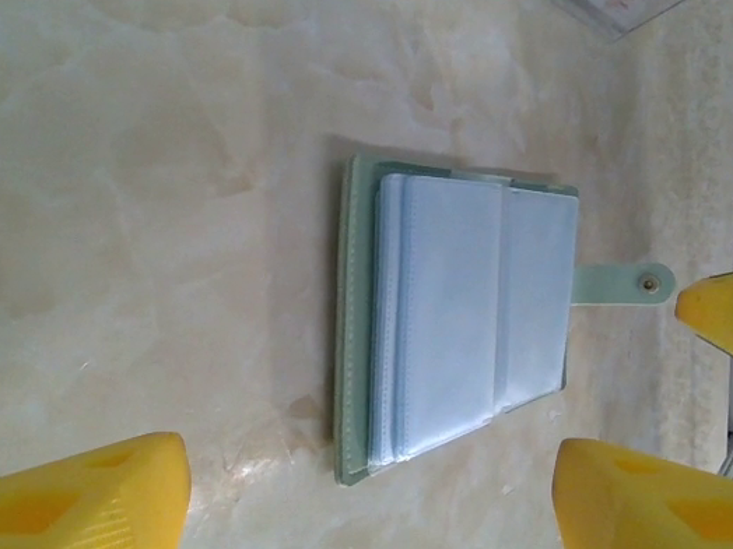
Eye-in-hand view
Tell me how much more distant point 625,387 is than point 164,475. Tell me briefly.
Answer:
Roughly 29.1 cm farther from the camera.
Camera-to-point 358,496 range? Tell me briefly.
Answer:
Looks like 19.0 cm.
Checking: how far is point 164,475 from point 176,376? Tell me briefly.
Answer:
About 5.6 cm, straight-line.
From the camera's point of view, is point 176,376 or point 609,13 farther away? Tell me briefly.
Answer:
The more distant is point 609,13.
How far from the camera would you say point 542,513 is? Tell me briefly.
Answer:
Close to 29.3 cm.
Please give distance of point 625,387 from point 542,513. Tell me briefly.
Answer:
They're about 12.8 cm apart.
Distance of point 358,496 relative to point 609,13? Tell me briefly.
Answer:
They're about 26.8 cm apart.
